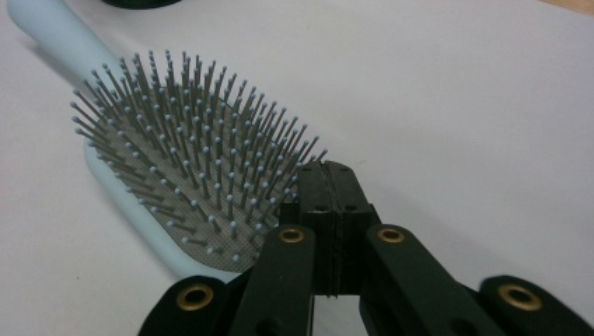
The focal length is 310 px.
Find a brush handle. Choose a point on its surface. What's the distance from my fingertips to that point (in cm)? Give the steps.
Where the fingertips would meet: at (320, 185), depth: about 11.2 cm
Brush handle: at (46, 18), depth: about 16.9 cm
Ahead = object depth - fingertip depth = 16.9 - 11.2 = 5.7 cm
Right of the fingertips: about -14.8 cm
Down from the fingertips: about -9.0 cm
Straight-line distance = sqrt(ahead^2 + right^2 + down^2) = sqrt(5.7^2 + (-14.8)^2 + (-9.0)^2) = 18.2 cm
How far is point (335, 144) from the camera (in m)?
0.159
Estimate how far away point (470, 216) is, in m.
0.140
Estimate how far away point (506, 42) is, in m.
0.211
